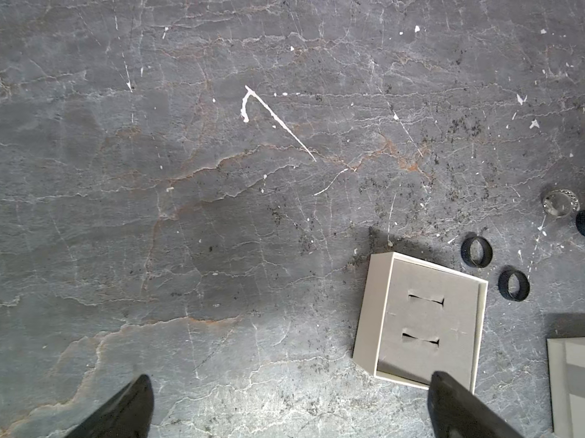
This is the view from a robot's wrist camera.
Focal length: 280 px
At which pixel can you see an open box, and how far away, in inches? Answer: (420, 318), 7 in
